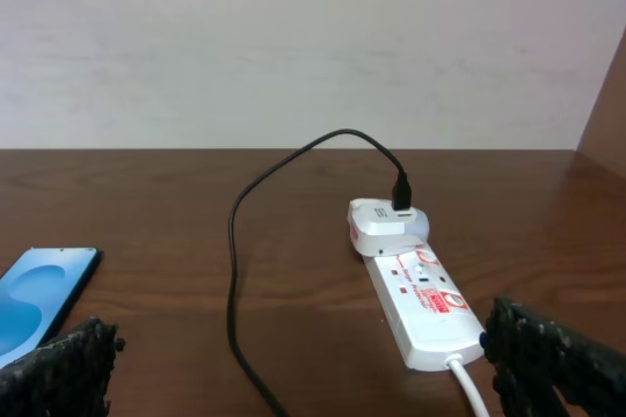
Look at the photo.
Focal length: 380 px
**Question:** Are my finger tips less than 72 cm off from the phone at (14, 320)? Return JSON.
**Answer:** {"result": true}

